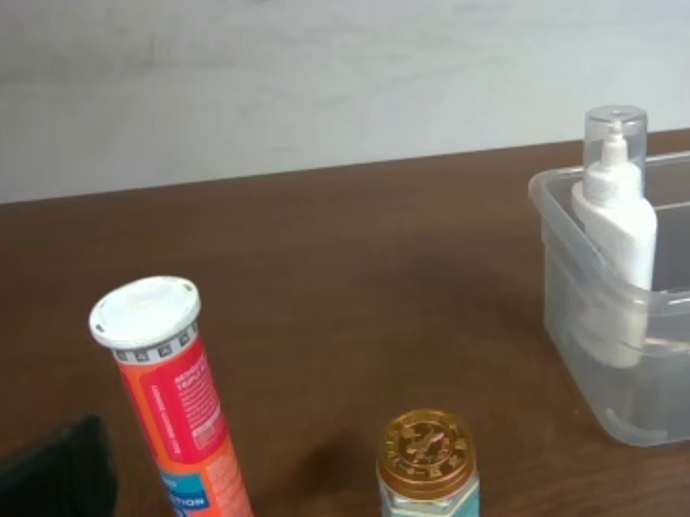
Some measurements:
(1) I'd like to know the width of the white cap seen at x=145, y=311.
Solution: 3.4 cm
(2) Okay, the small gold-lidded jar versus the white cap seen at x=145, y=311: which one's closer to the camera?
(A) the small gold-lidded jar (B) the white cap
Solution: B
